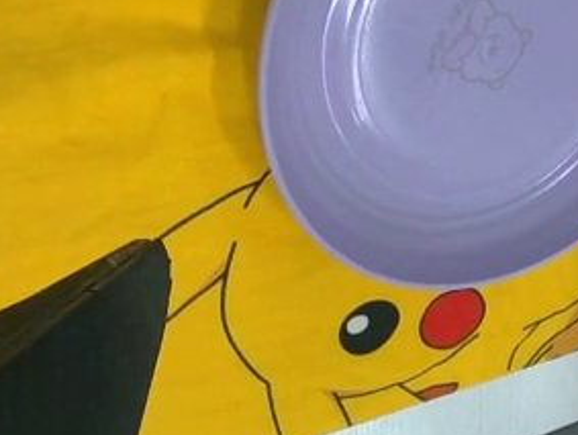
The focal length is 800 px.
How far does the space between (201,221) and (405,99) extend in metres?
0.089

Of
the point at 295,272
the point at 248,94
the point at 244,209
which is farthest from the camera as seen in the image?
the point at 295,272

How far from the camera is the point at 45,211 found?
0.282 m

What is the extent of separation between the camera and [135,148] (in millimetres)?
280

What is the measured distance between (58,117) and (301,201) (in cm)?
8.5

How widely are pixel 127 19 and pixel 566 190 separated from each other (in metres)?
0.201

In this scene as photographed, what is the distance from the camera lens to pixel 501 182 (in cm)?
33.7

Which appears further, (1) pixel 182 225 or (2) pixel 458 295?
(2) pixel 458 295

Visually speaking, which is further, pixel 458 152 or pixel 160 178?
pixel 458 152

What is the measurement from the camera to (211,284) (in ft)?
1.047

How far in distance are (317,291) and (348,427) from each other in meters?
0.090

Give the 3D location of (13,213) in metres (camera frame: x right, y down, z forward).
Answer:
(-0.091, -0.002, 0.279)

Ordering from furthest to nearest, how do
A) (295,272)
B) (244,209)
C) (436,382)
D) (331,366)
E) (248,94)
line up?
(436,382)
(331,366)
(295,272)
(244,209)
(248,94)

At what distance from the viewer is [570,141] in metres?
0.337

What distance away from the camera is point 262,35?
246 mm

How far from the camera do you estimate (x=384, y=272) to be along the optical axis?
0.313 meters

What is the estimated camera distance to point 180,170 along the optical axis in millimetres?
290

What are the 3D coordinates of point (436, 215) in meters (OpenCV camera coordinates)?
(0.062, -0.001, 0.331)

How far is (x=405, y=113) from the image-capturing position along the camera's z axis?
0.996 ft

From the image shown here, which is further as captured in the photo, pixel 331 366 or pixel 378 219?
pixel 331 366

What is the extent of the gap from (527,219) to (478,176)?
0.107ft

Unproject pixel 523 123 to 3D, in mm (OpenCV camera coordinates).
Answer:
(99, -39, 326)

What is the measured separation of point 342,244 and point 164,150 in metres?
0.074
